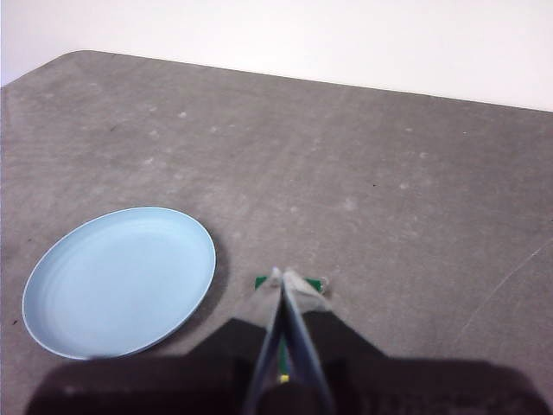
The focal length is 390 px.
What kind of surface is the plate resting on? A worn, dark grey-brown flat surface
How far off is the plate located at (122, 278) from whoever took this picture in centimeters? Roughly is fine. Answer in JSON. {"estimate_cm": 45}
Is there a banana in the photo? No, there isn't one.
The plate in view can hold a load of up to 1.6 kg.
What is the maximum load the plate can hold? 1.6 kg
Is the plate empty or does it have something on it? The plate is empty.
